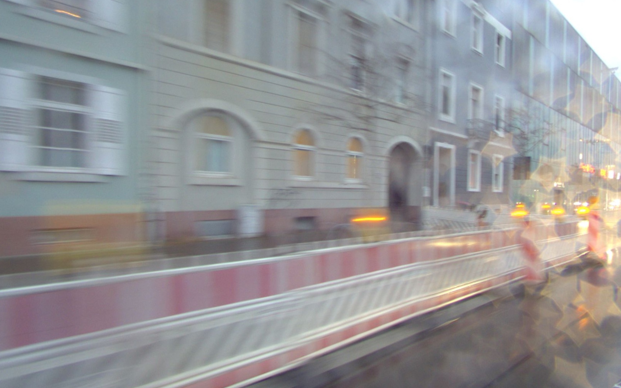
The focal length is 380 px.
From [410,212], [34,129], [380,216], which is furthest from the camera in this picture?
[410,212]

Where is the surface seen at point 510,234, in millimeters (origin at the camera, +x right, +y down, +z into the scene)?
(3453, 680, 6439)

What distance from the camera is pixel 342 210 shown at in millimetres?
14347

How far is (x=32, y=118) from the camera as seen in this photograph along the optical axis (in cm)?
816

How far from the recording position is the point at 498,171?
2417cm

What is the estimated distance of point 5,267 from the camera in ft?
23.9

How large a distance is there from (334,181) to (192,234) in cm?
560

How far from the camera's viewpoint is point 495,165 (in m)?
23.4

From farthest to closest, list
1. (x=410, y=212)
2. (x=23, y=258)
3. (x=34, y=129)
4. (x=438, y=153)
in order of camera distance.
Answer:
1. (x=438, y=153)
2. (x=410, y=212)
3. (x=34, y=129)
4. (x=23, y=258)

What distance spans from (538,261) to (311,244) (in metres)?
4.73

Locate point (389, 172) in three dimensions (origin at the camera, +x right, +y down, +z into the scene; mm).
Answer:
(4063, -1077, 19439)

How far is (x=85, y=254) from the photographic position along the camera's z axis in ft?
27.6

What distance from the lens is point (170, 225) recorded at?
1009cm

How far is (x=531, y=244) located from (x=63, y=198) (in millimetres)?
9441

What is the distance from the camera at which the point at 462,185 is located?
823 inches

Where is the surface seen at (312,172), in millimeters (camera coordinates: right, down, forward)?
(92, -735, 13666)

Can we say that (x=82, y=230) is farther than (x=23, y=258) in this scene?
Yes

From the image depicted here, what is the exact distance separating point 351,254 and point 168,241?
474cm

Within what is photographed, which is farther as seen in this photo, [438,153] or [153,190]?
[438,153]

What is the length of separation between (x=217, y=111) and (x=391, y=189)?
10.9 metres

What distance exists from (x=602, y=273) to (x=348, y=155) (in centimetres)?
881

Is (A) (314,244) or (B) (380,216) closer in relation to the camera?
(A) (314,244)

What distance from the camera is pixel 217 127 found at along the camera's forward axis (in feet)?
38.3
